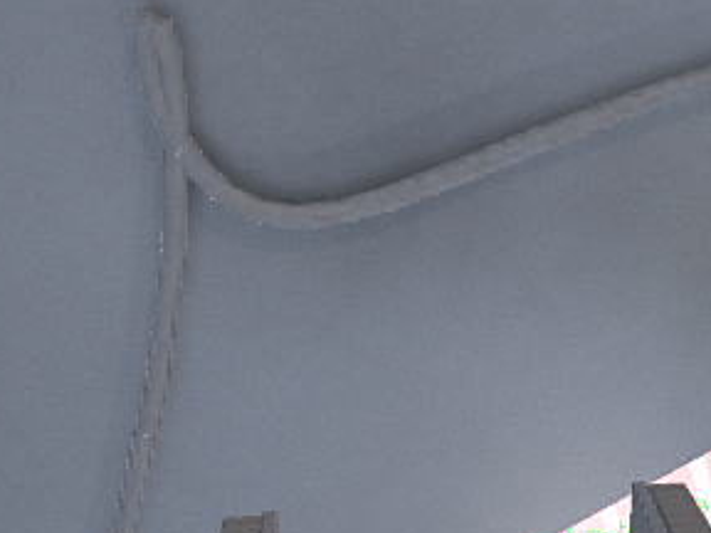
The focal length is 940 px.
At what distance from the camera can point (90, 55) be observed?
13.9 cm

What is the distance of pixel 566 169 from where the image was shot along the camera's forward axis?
14.8 cm

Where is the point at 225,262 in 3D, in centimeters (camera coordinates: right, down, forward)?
(-2.1, -0.1, 15.6)

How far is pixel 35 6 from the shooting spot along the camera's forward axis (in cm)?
13.6

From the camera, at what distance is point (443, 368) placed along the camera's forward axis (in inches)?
6.58

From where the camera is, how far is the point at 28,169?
0.487ft

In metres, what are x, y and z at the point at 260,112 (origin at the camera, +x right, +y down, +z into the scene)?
(-0.014, -0.024, 0.143)

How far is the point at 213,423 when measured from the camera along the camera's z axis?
0.568ft

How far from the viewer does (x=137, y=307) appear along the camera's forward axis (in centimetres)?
16.1

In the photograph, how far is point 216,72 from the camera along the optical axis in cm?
14.0

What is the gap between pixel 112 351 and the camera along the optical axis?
16.5 cm
